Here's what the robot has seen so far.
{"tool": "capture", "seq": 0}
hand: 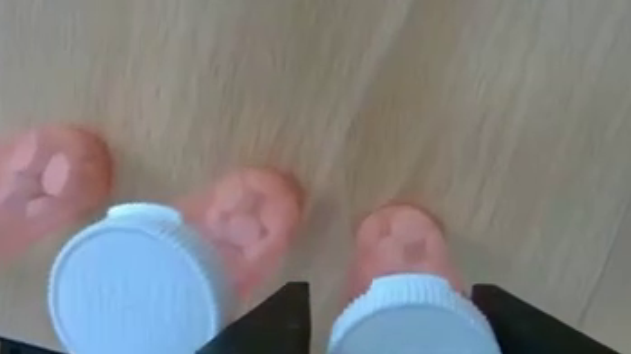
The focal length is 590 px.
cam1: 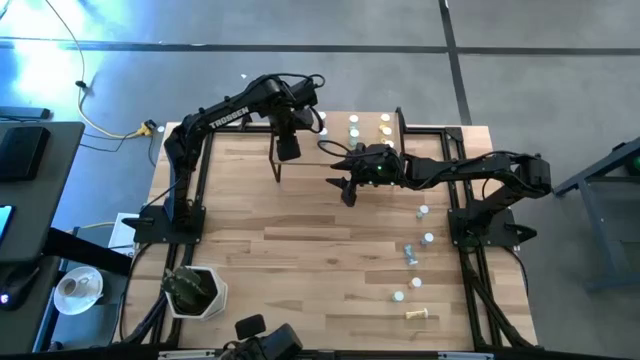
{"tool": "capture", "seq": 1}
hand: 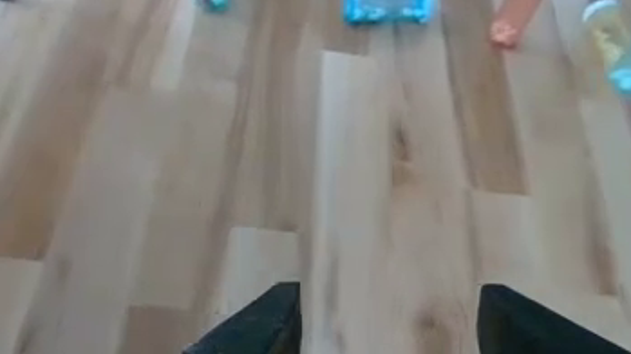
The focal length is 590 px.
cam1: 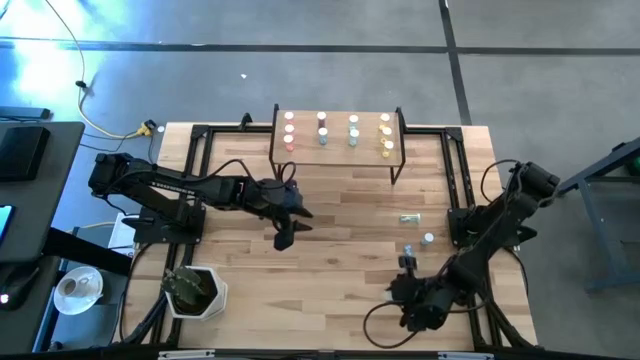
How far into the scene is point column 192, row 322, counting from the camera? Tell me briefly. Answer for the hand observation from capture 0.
0.085 metres, roughly.
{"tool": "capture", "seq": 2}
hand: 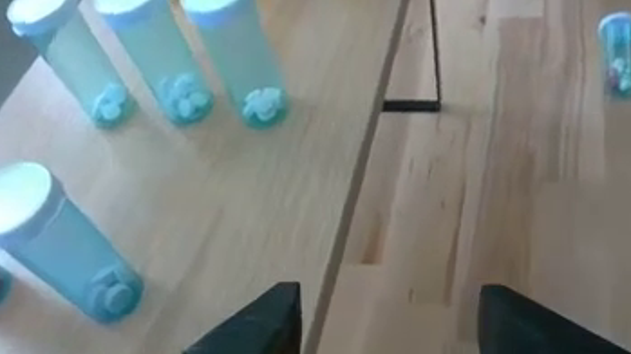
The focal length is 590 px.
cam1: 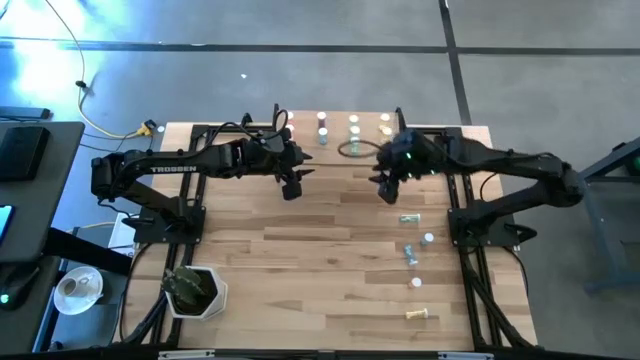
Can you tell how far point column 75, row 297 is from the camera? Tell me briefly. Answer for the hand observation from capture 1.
0.279 metres or so.
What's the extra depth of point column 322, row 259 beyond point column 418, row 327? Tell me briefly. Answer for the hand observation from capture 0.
0.058 metres, approximately.
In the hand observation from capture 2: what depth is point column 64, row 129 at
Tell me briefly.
Point column 64, row 129 sits about 0.281 metres away.
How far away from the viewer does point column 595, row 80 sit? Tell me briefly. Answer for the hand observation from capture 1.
The camera is 0.424 metres from point column 595, row 80.
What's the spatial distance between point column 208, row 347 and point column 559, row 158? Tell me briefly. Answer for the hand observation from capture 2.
The distance is about 0.354 metres.
